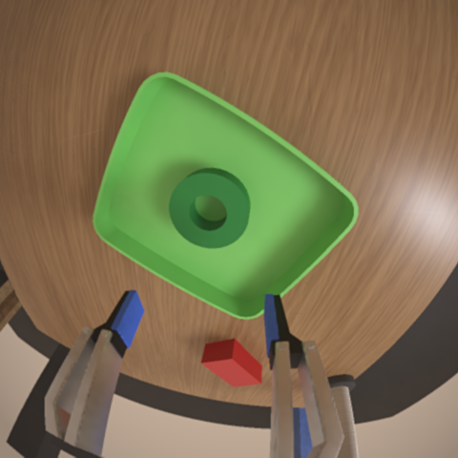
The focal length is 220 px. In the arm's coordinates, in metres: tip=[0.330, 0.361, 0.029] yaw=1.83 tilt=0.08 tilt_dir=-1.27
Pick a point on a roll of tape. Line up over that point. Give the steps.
Roll of tape: at (198, 224)
Where the gripper would land: (218, 242)
Error right in the image ≈ -0.012 m
Error up in the image ≈ 0.027 m
Image right, in the arm's axes = (cos(yaw), sin(yaw)) = (cos(1.83), sin(1.83)) = (-0.256, 0.967)
Image up, in the arm's axes = (-sin(yaw), cos(yaw)) = (-0.967, -0.256)
Move = error right × image right + error up × image up = -0.012 × (-0.256, 0.967) + 0.027 × (-0.967, -0.256) = (-0.023, -0.019) m
Goal = tip + move = (0.330, 0.361) + (-0.023, -0.019) = (0.307, 0.342) m
Length of the move = √((-0.023)² + (-0.019)²) = 0.030 m
Already lined up (within 0.02 m)? 0.030 ≥ 0.02, so no
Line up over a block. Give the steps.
Block: at (232, 363)
Where the gripper would land: (218, 242)
Error right in the image ≈ 0.009 m
Error up in the image ≈ -0.176 m
Image right, in the arm's axes = (cos(yaw), sin(yaw)) = (cos(1.83), sin(1.83)) = (-0.256, 0.967)
Image up, in the arm's axes = (-sin(yaw), cos(yaw)) = (-0.967, -0.256)
Move = error right × image right + error up × image up = 0.009 × (-0.256, 0.967) + (-0.176) × (-0.967, -0.256) = (0.168, 0.054) m
Goal = tip + move = (0.330, 0.361) + (0.168, 0.054) = (0.498, 0.415) m
Length of the move = √(0.168² + 0.054²) = 0.176 m
Already lined up (within 0.02 m)? 0.176 ≥ 0.02, so no
